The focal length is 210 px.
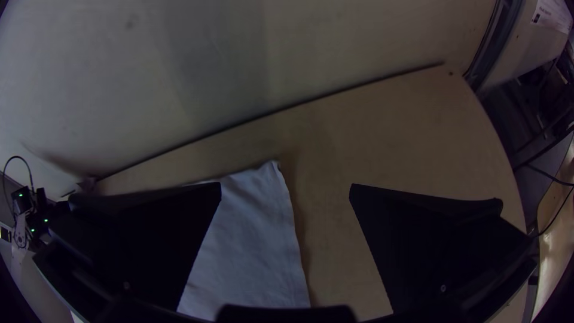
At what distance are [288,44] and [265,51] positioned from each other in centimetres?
2.5

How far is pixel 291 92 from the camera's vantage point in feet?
0.870

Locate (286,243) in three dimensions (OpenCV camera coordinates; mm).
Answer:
(1, 112, 194)

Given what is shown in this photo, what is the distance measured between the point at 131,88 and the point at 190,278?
0.791ft

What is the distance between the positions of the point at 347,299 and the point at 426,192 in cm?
14.2

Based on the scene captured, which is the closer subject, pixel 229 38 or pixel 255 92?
pixel 229 38

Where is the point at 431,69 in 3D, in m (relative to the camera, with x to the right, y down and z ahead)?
(0.220, -0.101, 0.242)

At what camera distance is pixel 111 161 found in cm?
30.4

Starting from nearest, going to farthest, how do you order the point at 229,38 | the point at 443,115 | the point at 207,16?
the point at 207,16 < the point at 229,38 < the point at 443,115

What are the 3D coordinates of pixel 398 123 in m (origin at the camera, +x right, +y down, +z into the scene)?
(0.136, -0.016, 0.222)

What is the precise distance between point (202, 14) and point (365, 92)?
212mm

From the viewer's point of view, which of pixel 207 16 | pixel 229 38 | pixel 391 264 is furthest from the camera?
pixel 229 38

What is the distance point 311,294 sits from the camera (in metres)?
0.164

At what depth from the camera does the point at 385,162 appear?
0.207 metres

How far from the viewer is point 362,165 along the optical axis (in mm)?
213

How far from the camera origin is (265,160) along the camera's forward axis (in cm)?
24.3

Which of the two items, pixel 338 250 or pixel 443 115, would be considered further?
pixel 443 115

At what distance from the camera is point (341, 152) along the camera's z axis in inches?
8.86

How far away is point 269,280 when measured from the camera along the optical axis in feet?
0.566

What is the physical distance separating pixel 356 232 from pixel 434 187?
0.333 feet

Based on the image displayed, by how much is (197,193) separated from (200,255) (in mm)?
185

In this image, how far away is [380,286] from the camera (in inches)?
5.95

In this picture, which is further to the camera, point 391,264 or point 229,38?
point 229,38
